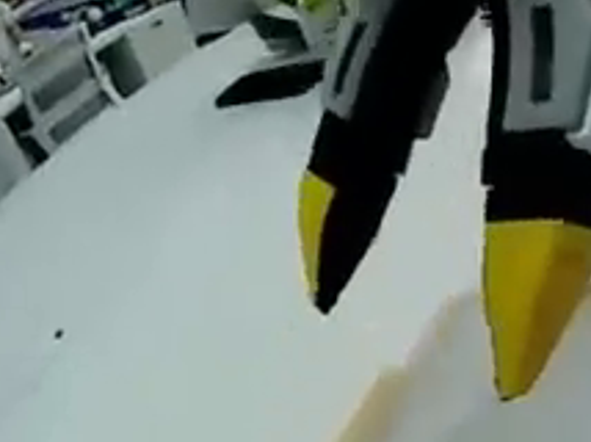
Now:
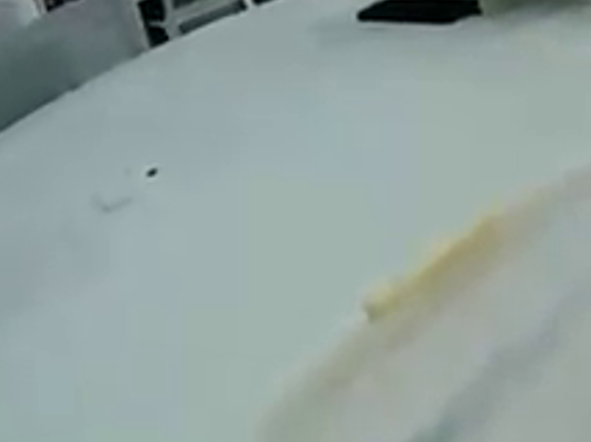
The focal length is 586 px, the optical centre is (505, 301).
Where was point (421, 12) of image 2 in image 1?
[273, 86]
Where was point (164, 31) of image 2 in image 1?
[37, 143]
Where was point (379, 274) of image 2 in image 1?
[303, 403]
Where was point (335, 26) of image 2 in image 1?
[197, 116]
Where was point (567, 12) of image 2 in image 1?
hidden
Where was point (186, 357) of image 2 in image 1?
out of view
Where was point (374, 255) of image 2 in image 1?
[292, 383]
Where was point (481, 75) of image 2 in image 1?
hidden
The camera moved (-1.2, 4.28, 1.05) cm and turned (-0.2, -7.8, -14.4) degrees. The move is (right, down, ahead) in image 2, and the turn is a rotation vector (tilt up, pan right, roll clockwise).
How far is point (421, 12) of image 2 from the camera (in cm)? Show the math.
Match in image 1: (273, 86)
Lens distortion: too large to triangulate
Depth by eye ≈ 69.1 cm
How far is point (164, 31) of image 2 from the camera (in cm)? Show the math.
Match in image 1: (37, 143)
Lens distortion: too large to triangulate
Depth by eye ≈ 245.3 cm
